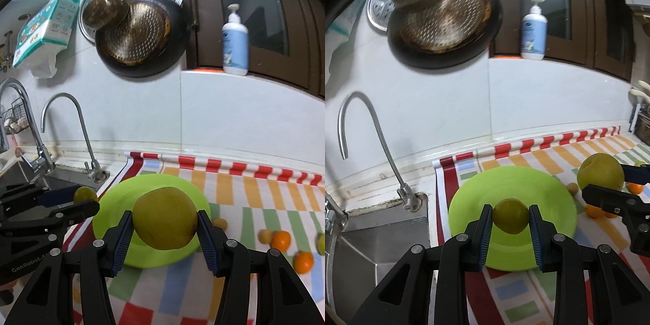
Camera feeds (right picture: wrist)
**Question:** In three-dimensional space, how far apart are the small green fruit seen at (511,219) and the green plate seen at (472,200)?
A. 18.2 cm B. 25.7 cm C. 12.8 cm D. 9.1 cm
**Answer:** A

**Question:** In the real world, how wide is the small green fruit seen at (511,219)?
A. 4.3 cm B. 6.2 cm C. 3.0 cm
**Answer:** C

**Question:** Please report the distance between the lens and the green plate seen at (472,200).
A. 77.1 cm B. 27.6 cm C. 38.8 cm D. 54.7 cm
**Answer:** B

